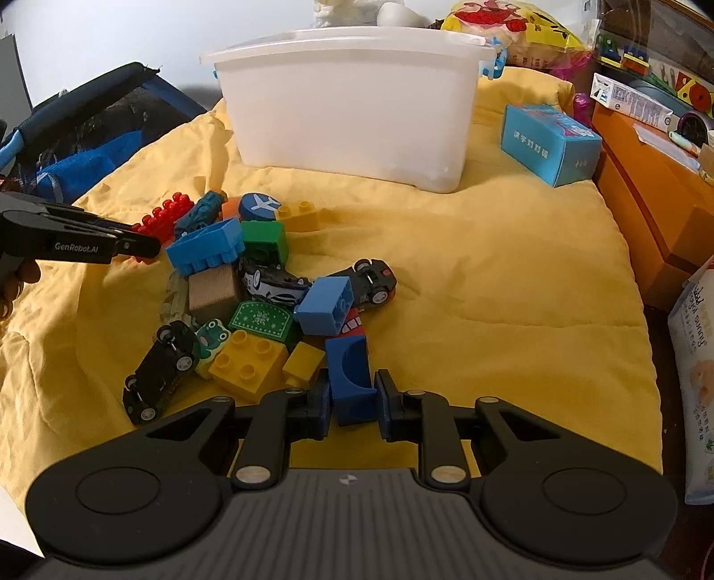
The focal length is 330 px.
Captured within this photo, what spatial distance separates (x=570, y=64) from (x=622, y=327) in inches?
17.64

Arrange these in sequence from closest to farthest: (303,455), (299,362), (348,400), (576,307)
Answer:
(348,400), (303,455), (299,362), (576,307)

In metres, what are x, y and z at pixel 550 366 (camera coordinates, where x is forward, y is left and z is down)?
(0.161, -0.110, 0.038)

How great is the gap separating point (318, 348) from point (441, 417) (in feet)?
0.327

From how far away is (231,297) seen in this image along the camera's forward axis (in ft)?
0.592

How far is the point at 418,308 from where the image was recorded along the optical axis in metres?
0.198

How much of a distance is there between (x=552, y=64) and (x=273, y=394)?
58.5 cm

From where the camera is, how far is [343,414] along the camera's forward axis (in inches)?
4.93

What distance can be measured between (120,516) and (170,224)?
268 mm

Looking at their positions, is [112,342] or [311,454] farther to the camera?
[112,342]

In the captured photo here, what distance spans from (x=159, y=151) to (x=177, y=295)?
326 mm

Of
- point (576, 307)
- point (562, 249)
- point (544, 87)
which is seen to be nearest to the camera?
point (576, 307)

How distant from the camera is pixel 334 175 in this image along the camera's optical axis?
0.306 m

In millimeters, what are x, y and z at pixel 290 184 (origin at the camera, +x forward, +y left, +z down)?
(299, 60, -108)

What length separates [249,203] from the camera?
0.254m

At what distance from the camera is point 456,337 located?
0.181m

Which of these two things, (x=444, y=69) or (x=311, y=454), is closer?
(x=311, y=454)

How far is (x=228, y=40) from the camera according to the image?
716 mm

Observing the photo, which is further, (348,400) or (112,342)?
(112,342)

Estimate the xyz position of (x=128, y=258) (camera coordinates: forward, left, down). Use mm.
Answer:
(242, 198, -36)

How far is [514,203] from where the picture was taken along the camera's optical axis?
0.884 ft

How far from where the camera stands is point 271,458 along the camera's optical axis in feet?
0.203

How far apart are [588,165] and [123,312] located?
0.486 meters
